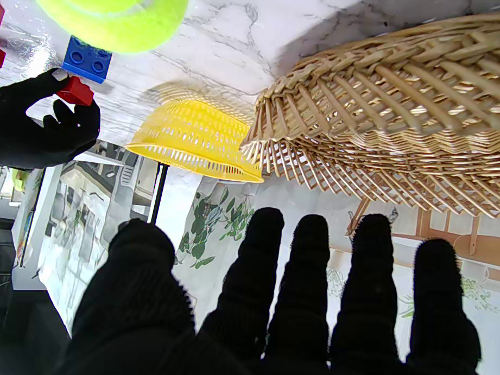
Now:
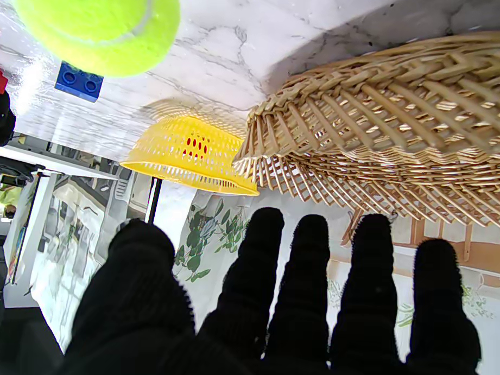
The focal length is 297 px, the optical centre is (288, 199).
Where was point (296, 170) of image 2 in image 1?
[303, 157]
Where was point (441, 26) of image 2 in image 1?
[460, 6]
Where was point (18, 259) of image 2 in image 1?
[26, 242]
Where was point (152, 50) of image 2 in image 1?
[162, 25]
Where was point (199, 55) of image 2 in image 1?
[208, 35]
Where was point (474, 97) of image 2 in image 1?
[494, 78]
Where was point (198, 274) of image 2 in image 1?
[203, 261]
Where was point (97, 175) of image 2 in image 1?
[103, 161]
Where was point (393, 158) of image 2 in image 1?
[402, 147]
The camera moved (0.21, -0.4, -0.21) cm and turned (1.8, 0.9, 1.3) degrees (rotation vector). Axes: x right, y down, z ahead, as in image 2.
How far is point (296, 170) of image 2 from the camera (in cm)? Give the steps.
Match in image 1: (303, 157)
Lens distortion: small
With the camera's turn undone = (303, 157) rotated by (-1.8, -0.9, -1.3) degrees = (297, 166)
Disparity in y = 166 - 170 = -4 px, too small to triangulate
Depth ≈ 34.0 cm
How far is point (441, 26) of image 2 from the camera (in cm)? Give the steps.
Match in image 1: (460, 6)
Lens distortion: small
With the camera's turn undone = (460, 6) rotated by (-1.8, -0.9, -1.3) degrees = (446, 17)
Disparity in y = 17 - 26 = -9 px, too small to triangulate
Depth ≈ 14.9 cm
